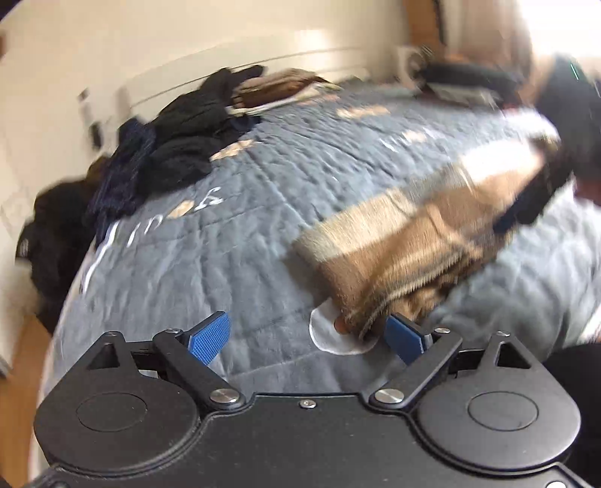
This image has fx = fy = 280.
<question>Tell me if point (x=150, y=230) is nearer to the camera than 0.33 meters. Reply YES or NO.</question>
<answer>NO</answer>
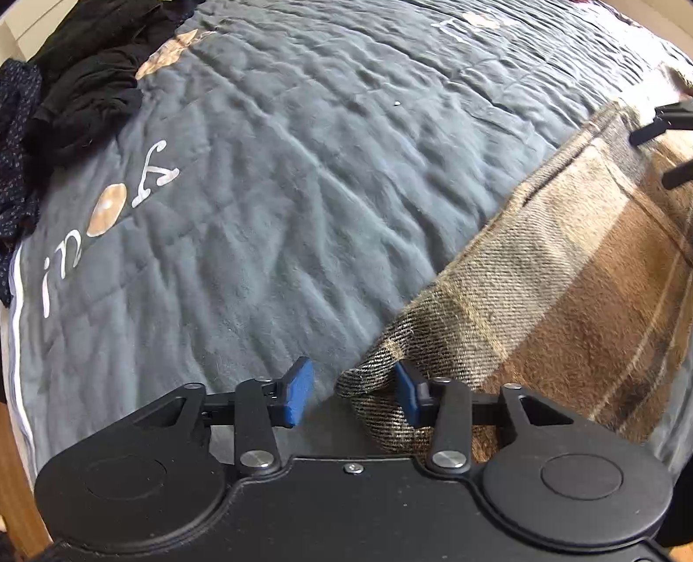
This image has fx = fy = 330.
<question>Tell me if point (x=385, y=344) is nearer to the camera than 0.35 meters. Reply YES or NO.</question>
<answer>YES</answer>
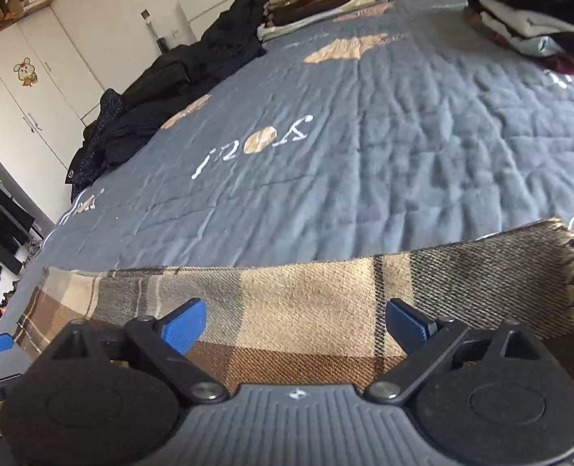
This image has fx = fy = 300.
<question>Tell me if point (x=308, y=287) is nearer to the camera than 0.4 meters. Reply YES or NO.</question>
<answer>YES</answer>
